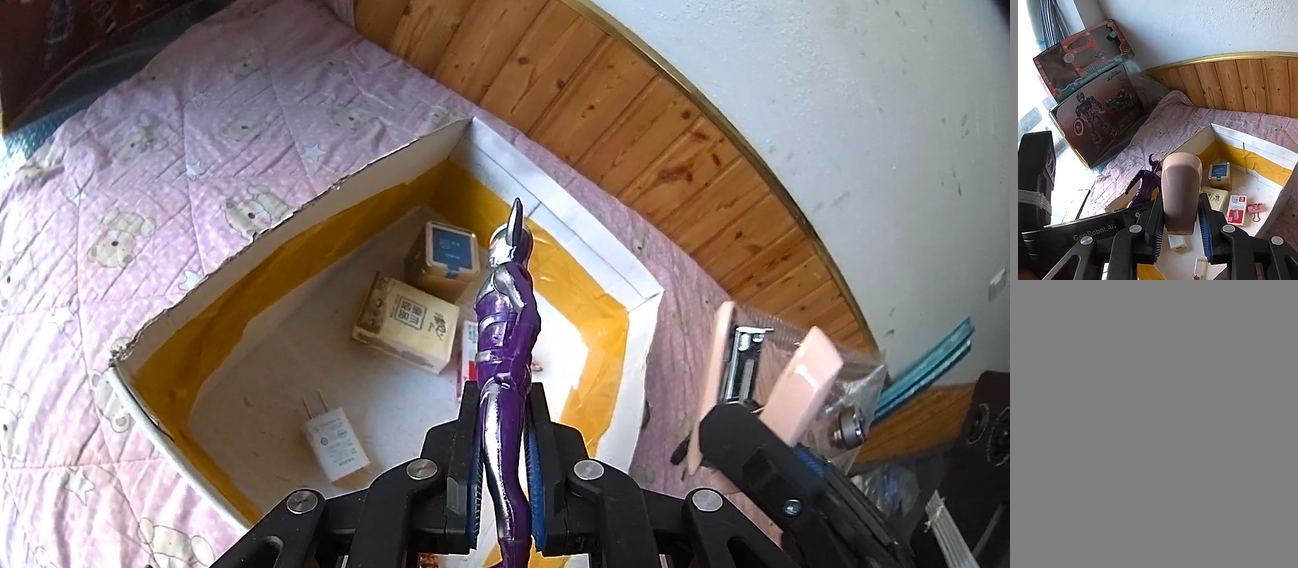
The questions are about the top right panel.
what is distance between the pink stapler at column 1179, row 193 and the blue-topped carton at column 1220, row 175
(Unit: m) Somewhere around 0.263 meters.
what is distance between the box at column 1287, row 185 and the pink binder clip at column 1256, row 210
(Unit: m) Somewhere around 0.121 meters.
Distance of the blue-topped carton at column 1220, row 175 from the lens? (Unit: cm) Looks like 34.2 centimeters.
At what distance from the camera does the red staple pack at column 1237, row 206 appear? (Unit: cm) I'd estimate 30.6 centimeters.
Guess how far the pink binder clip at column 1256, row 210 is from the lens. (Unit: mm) It's 294 millimeters away.
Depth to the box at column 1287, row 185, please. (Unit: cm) Roughly 19.5 centimeters.
